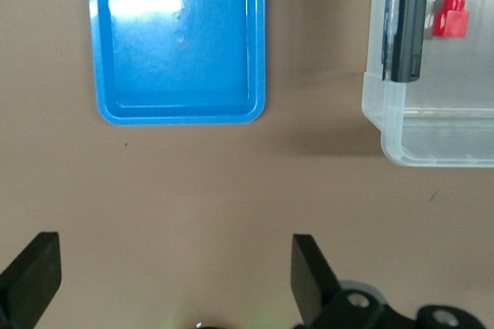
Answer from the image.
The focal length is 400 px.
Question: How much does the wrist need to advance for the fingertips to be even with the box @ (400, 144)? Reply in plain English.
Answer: That'd be 30.4 cm.

